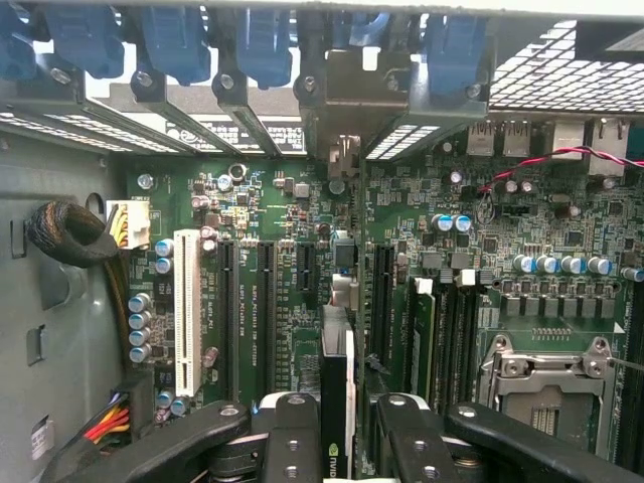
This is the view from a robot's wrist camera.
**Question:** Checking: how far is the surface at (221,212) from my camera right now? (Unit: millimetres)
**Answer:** Approx. 209 millimetres

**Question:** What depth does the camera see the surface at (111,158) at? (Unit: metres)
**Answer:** Approx. 0.200 metres

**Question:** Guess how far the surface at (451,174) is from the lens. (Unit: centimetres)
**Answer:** Approx. 20.1 centimetres

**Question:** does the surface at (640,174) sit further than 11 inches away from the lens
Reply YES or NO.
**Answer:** NO

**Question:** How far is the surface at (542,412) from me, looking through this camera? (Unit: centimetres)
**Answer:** Approx. 21.9 centimetres

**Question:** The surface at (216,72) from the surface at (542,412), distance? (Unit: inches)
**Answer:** Approx. 9.3 inches

